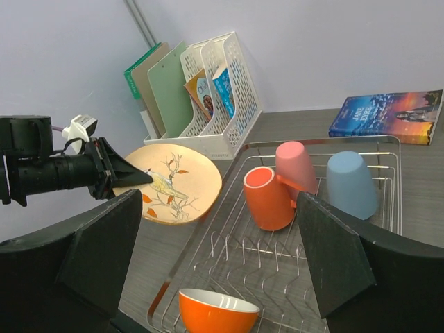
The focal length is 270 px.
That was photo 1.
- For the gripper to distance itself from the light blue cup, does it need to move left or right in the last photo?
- left
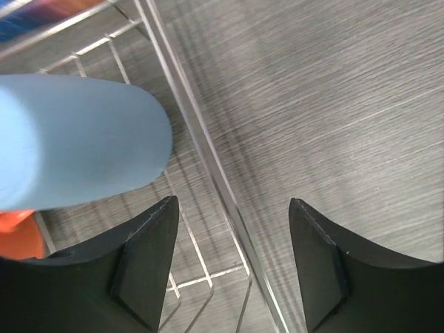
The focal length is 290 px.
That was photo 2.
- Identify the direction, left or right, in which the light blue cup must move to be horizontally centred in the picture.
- right
